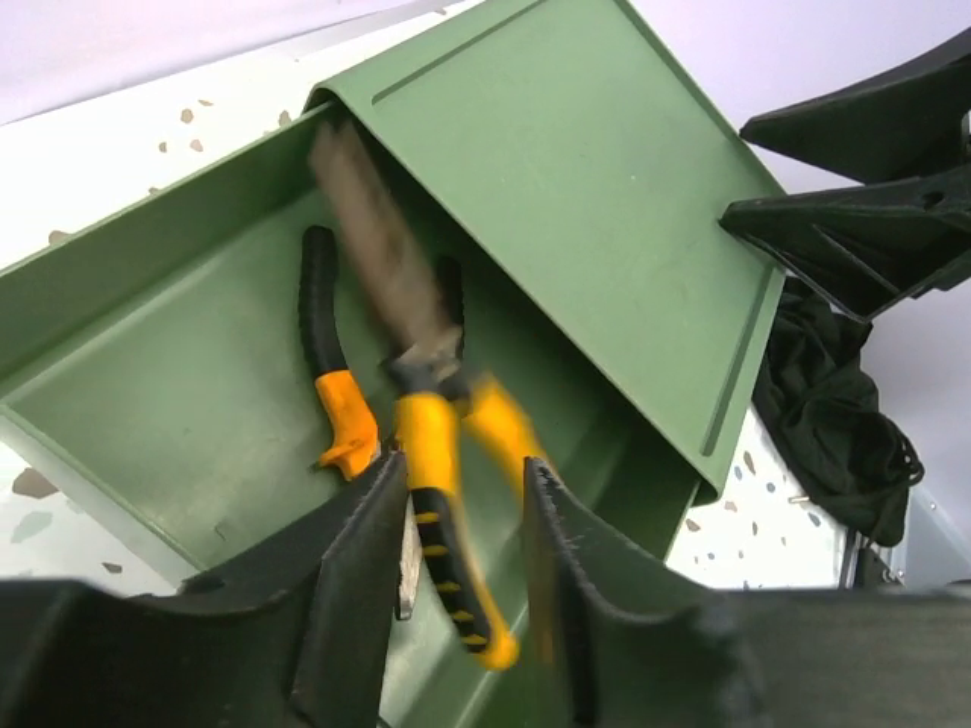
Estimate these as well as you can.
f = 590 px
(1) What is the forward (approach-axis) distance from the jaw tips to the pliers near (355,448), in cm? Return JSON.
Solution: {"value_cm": 3.3}
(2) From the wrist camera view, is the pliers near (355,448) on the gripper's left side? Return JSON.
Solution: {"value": true}
